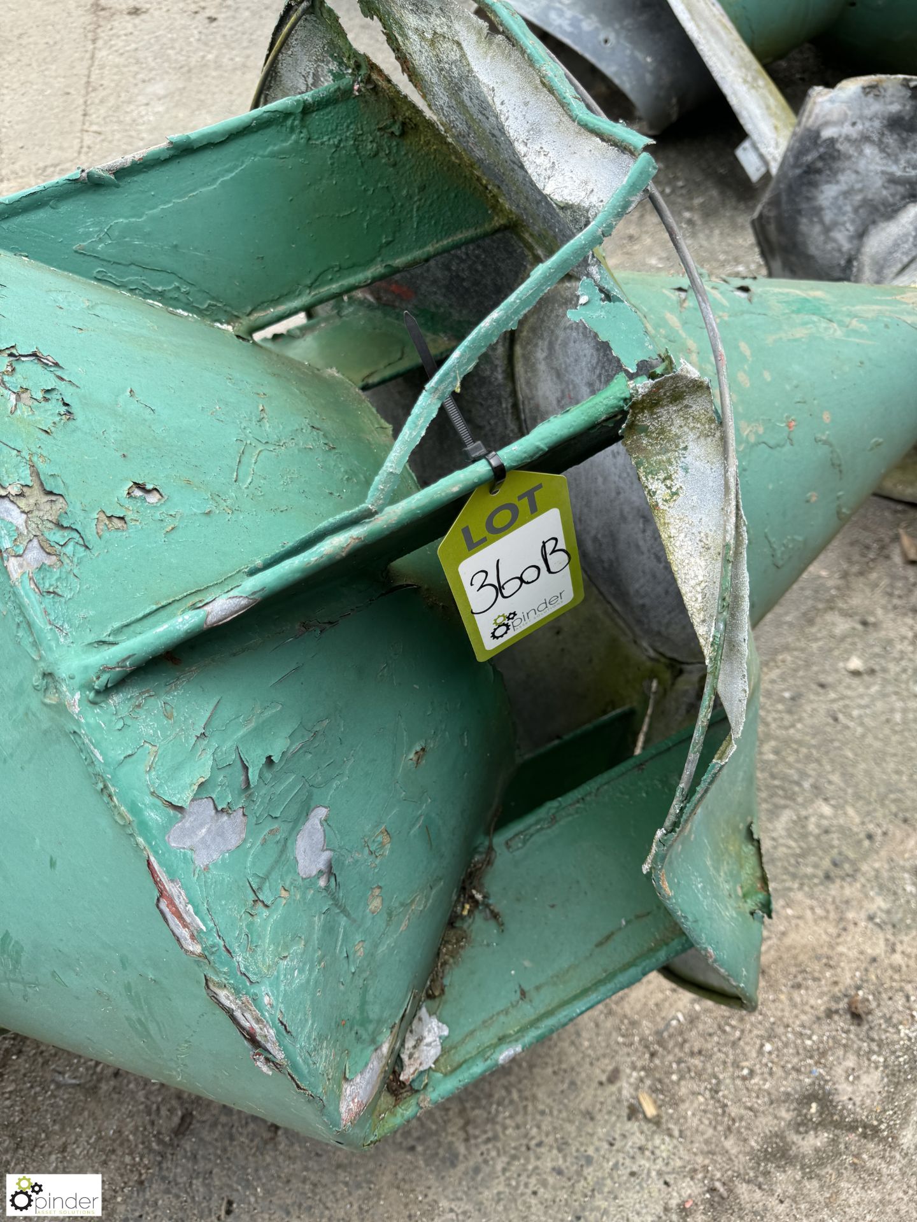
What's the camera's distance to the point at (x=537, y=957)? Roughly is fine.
Roughly 97 centimeters from the viewpoint.
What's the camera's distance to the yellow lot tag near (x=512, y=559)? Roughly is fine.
Roughly 85 centimeters from the viewpoint.
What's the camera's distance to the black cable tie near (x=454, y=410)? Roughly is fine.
Roughly 86 centimeters from the viewpoint.
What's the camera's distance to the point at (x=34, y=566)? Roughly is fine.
Roughly 75 centimeters from the viewpoint.
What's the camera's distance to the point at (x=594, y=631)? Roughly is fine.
Roughly 122 centimeters from the viewpoint.
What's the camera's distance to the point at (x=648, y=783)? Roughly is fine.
Roughly 102 centimeters from the viewpoint.
